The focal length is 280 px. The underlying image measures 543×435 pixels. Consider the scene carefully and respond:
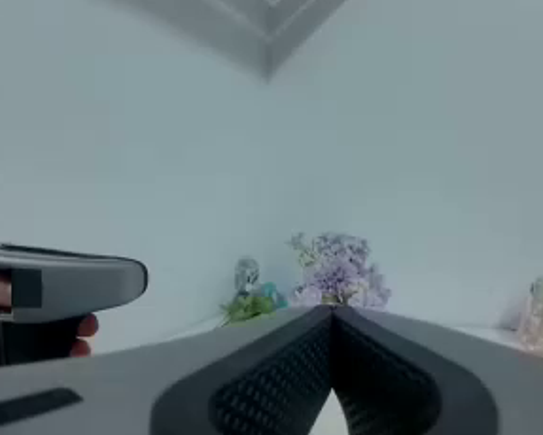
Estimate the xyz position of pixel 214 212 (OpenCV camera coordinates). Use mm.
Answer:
(-173, -13, 888)

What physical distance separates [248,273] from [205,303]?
161mm

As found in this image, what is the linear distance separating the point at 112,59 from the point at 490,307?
1159 mm

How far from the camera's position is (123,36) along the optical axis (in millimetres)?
601

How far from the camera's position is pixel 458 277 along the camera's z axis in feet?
2.26

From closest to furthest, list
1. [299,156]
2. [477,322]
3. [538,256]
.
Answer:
[538,256] → [477,322] → [299,156]

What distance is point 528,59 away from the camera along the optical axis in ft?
1.66

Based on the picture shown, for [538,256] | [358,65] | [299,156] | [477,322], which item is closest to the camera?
[538,256]

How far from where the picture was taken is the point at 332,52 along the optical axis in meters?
0.86

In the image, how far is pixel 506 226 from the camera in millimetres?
602

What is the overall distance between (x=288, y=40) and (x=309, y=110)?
0.32 metres

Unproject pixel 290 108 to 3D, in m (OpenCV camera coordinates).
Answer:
(0.058, -0.387, 0.976)

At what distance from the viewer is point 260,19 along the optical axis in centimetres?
96.9

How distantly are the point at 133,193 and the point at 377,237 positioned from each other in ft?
2.20

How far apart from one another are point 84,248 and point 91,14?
516 mm

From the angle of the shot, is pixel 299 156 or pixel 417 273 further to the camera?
pixel 299 156

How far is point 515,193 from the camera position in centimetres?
57.9

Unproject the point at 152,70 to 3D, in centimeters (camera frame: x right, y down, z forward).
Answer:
(-32.3, -36.3, 67.9)

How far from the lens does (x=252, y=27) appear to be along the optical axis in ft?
3.10

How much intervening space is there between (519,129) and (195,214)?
93.6cm

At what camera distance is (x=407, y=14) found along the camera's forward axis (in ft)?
2.29

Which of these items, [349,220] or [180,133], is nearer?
[180,133]

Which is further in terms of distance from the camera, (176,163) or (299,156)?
(299,156)
